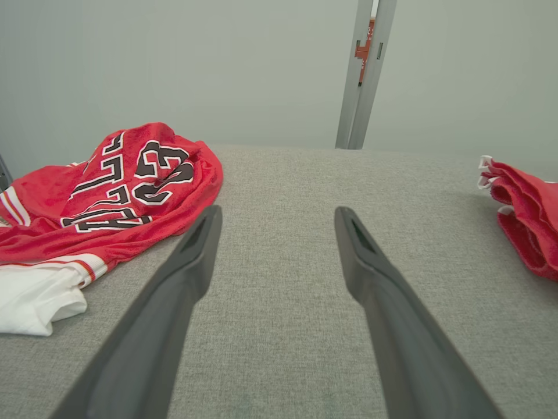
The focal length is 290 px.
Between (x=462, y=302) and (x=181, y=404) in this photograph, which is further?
(x=462, y=302)

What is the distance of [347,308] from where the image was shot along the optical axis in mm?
212

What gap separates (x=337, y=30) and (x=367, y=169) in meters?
0.40

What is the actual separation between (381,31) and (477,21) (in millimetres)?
209

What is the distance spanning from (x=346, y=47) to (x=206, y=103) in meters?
0.35

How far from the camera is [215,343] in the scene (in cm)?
18.7

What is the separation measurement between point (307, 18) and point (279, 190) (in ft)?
1.55

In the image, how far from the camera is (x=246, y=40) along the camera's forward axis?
61.5 cm

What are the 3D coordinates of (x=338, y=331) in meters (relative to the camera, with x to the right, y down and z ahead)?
(0.041, 0.084, 0.199)

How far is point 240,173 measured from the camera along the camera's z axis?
0.36 meters

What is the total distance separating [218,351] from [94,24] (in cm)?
74.2

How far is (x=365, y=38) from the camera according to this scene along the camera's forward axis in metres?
0.62

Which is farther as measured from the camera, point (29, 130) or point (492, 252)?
point (29, 130)

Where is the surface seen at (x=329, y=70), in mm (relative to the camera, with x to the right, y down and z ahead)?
(118, -327, 655)

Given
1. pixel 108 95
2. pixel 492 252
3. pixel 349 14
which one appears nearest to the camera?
pixel 492 252

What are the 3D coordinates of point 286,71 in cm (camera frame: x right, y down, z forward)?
(1.7, -32.6, 65.4)

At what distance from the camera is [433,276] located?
0.24 meters

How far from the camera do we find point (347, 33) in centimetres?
61.2

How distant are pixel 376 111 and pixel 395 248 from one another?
0.56 meters

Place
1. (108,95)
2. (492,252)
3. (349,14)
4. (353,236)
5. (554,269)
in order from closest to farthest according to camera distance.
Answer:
(353,236), (554,269), (492,252), (349,14), (108,95)

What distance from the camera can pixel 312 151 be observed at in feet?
1.45

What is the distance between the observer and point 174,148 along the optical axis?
0.31 meters

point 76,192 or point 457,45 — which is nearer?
point 76,192
